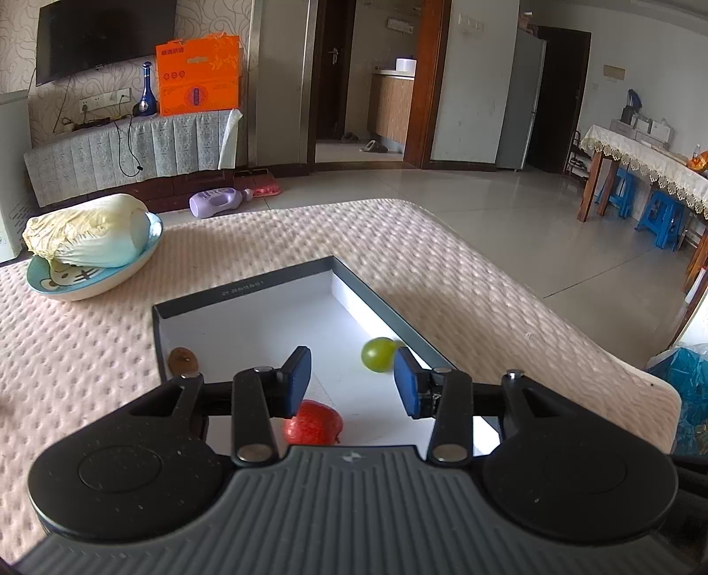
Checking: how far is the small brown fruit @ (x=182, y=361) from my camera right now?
The small brown fruit @ (x=182, y=361) sits about 0.22 metres away.
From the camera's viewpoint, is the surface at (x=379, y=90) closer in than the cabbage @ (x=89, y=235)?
No.
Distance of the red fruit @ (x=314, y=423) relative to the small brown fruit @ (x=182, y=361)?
Looks like 0.11 metres.
